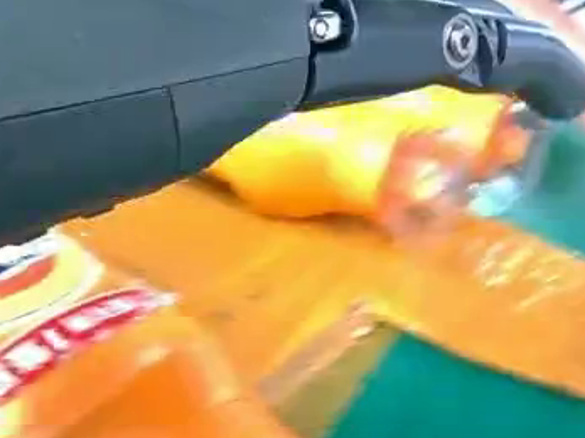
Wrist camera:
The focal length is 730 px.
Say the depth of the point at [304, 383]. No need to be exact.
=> Around 28 centimeters.
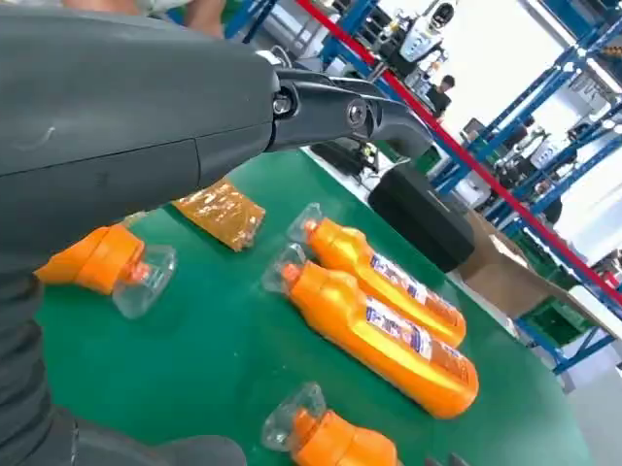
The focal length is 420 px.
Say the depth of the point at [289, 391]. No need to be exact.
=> Around 39 centimeters.
